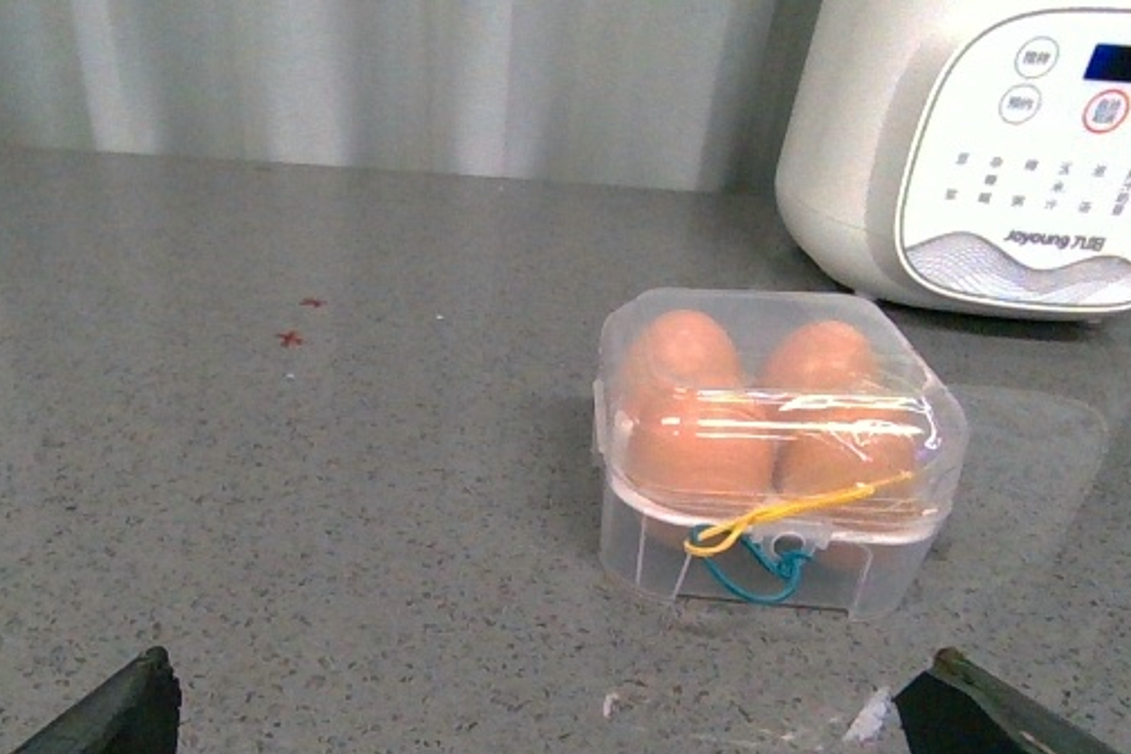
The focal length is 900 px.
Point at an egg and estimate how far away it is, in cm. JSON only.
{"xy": [701, 447], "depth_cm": 24.5}
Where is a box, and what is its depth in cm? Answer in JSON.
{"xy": [782, 440], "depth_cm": 24.5}
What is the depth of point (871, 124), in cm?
44.7
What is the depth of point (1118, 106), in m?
0.40
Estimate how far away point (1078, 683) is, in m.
0.25
